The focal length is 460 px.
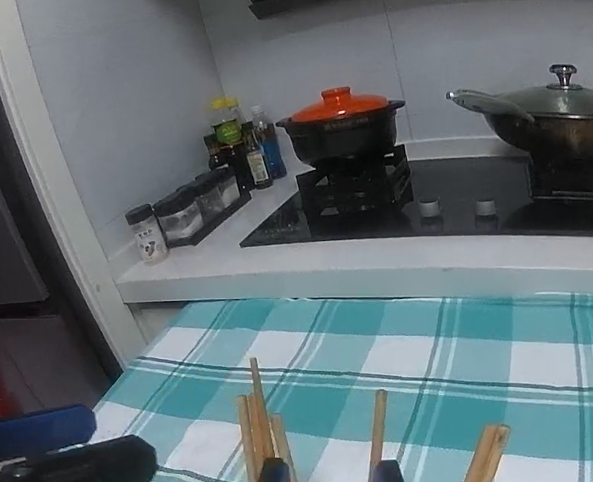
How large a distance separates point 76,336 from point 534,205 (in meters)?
0.898

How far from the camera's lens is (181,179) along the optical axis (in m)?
1.030

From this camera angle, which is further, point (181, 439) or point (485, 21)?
point (485, 21)

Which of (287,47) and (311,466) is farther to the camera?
(287,47)

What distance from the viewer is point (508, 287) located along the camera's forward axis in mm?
535

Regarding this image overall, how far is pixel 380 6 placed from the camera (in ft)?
3.154

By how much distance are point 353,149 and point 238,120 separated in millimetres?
426

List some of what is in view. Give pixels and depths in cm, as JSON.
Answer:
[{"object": "wok", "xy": [562, 123], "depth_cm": 57.6}, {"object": "hob", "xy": [483, 208], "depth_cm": 65.0}, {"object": "orange-lidded pot", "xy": [342, 123], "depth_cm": 78.2}]

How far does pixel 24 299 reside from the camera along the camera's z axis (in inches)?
36.58

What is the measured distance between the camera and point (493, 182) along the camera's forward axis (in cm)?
80.2

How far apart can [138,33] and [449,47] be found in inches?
27.01

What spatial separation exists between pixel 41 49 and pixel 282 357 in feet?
2.285

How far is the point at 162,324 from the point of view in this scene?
0.858m

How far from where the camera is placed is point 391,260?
24.19 inches

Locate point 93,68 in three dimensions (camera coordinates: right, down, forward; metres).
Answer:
(-0.400, -0.365, 0.806)

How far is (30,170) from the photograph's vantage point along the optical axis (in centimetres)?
69.7

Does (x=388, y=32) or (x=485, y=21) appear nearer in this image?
(x=485, y=21)

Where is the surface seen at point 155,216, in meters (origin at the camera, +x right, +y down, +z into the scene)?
(-0.269, -0.056, 0.850)
